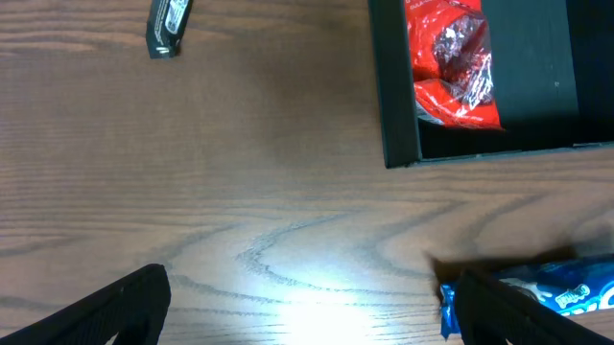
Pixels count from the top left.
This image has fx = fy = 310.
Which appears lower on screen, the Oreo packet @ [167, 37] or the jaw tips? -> the jaw tips
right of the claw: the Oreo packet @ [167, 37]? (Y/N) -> N
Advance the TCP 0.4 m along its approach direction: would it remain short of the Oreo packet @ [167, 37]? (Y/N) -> N
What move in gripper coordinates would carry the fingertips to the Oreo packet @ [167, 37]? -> left 0.129 m / up 0.059 m / forward 0.237 m
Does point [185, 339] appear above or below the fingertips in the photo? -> below
